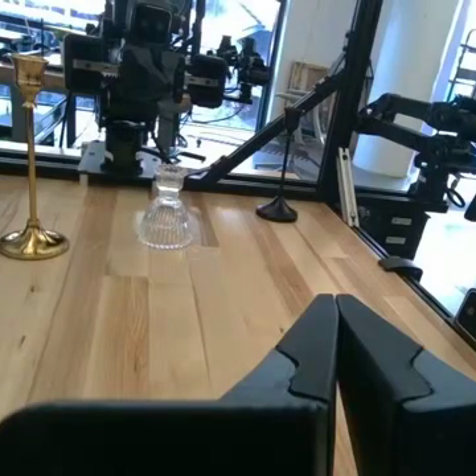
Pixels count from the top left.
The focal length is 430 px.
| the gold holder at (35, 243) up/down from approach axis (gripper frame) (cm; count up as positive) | -10.0 |
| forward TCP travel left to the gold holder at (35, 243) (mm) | 327 |
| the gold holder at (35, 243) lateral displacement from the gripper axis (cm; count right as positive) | -29.1 |
